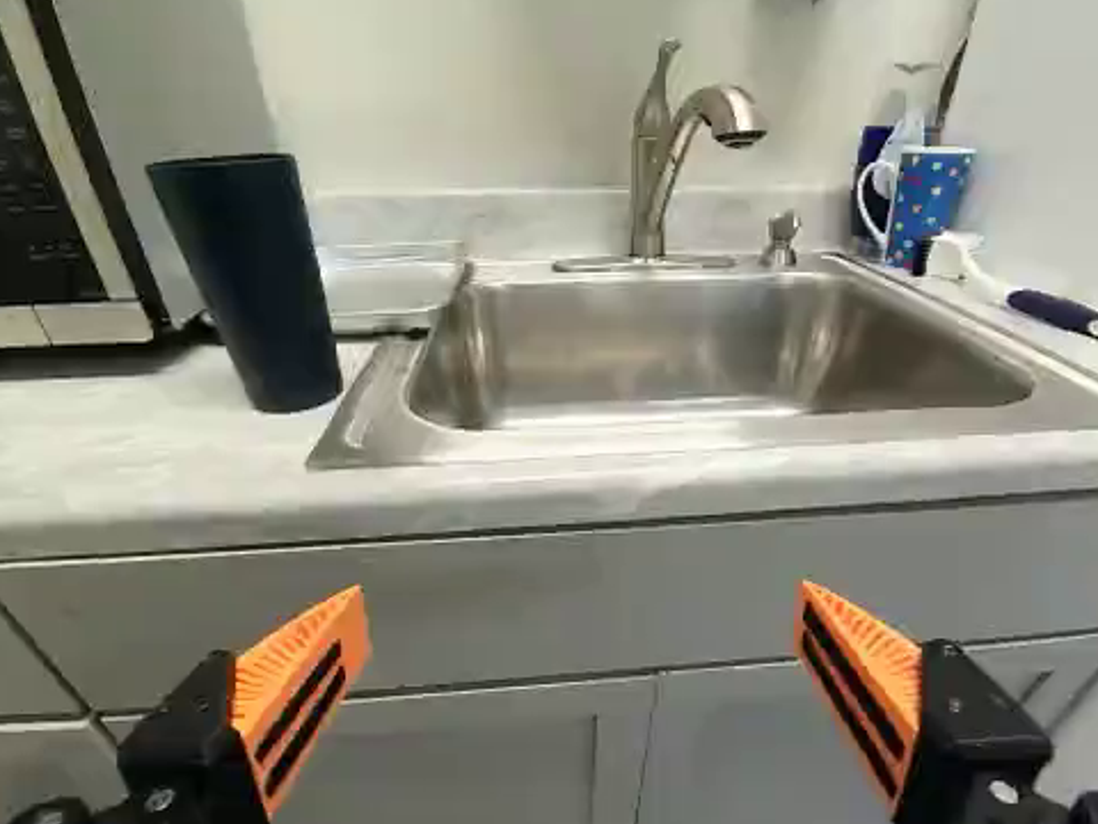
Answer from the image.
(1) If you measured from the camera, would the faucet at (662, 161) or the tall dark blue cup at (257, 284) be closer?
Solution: tall dark blue cup
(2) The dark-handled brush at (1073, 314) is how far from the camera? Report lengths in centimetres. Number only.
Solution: 53.3
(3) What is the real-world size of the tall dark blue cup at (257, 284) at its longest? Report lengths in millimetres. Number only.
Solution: 170
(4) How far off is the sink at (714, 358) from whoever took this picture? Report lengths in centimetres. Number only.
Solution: 78.4
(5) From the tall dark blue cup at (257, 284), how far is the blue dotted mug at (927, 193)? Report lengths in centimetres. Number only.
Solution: 77.5
